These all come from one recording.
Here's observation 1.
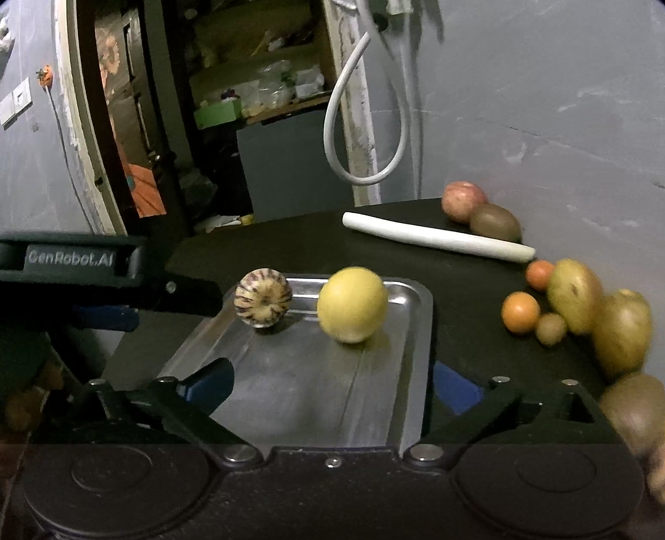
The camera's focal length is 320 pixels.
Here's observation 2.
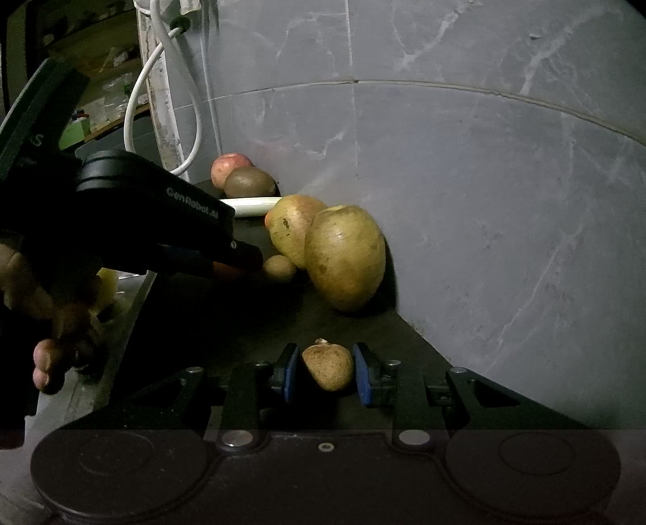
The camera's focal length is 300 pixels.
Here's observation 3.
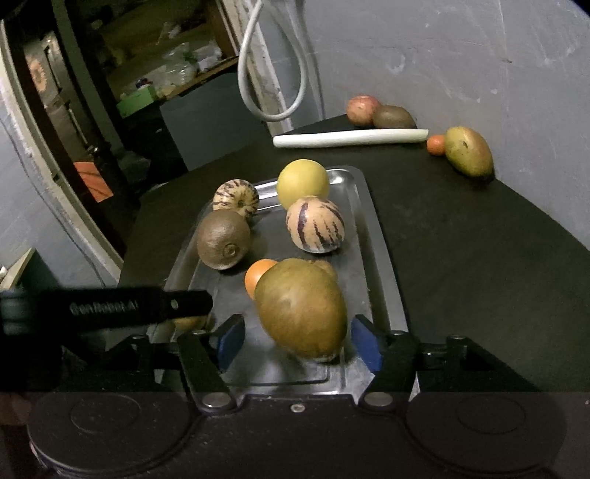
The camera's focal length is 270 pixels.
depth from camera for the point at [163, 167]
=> Depth: 148.2 centimeters.
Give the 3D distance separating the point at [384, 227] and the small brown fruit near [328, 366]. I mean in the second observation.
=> It's about 9.9 centimeters.
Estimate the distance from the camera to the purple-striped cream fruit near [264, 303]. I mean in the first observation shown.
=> 26.5 centimeters or so.
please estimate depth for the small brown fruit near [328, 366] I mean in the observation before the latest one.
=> Maybe 12.7 centimeters.
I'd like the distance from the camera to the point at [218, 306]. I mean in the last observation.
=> Looks like 23.5 centimeters.
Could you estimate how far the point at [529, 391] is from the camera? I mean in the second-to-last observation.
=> Approximately 11.7 centimeters.
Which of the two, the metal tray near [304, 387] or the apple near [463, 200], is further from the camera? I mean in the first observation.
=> My answer is the apple.
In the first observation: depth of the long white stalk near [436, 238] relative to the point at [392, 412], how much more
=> 16.0 centimeters behind.
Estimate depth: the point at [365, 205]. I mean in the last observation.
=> I'd estimate 25.6 centimeters.
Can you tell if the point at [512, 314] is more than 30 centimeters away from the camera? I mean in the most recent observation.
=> no
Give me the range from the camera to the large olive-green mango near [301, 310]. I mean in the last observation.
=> Roughly 11.8 centimeters.
